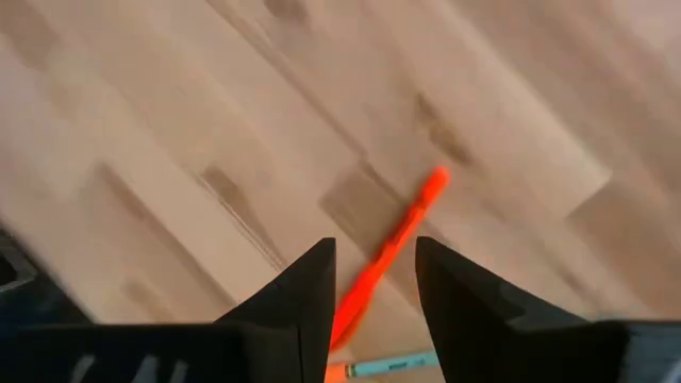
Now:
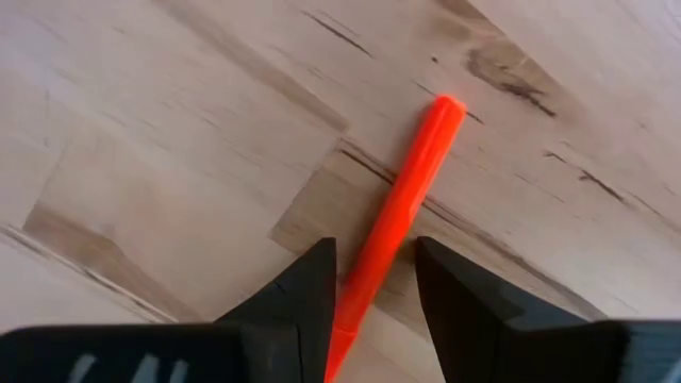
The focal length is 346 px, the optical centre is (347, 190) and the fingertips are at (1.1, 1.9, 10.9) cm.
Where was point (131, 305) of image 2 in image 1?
[251, 239]
